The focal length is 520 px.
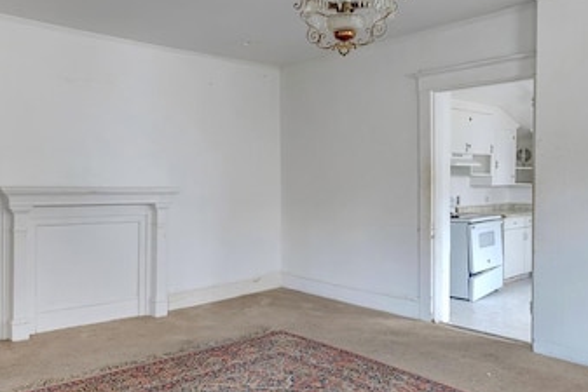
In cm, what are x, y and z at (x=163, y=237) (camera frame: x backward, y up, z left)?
(-469, -38, 122)

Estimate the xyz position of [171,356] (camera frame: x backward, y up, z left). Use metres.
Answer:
(-3.59, -1.13, 0.87)

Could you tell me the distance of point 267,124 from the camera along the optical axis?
5.87 metres

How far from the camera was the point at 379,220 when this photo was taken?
16.6 ft

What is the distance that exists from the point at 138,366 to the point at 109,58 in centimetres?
271

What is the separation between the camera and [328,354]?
371cm

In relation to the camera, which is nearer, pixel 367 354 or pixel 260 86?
pixel 367 354

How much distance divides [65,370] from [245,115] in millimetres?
3248

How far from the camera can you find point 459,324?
4681 millimetres

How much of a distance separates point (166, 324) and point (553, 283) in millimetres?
3016

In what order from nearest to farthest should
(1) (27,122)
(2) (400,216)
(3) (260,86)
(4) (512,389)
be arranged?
(4) (512,389), (1) (27,122), (2) (400,216), (3) (260,86)

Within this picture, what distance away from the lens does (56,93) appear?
4.19m

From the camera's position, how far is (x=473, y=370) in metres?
3.52

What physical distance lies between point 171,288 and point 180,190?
37.8 inches

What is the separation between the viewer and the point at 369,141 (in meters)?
5.10

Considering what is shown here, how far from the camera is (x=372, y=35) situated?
2.50 m

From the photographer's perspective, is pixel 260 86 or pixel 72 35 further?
pixel 260 86

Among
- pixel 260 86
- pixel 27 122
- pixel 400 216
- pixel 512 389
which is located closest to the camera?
pixel 512 389

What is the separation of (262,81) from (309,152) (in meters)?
0.98

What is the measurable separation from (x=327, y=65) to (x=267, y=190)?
4.98 feet

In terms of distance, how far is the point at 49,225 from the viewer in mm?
4110

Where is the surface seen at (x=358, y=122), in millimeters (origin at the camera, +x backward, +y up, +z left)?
(-5186, 723, -614)

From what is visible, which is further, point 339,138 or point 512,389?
point 339,138
